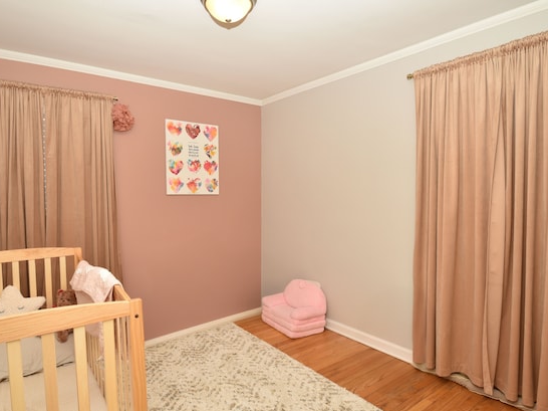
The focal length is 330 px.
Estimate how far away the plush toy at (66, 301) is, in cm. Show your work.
Opposite edges: (66, 289), (66, 341)
True size ≈ 32.0 cm
Apparent size = 341 - 289 = 52 px
Depth = focal length · true size / apparent size = 330 · 32.0 / 52 = 203.1 cm
